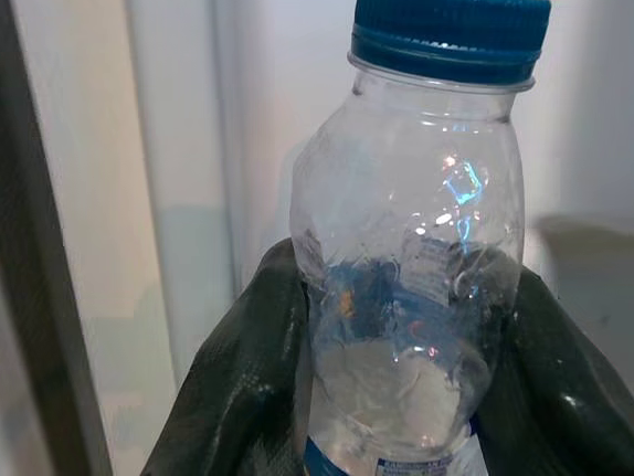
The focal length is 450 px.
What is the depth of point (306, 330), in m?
0.074
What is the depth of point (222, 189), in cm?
12.4
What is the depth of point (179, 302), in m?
0.132
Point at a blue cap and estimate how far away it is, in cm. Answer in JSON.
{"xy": [451, 14], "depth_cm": 6.1}
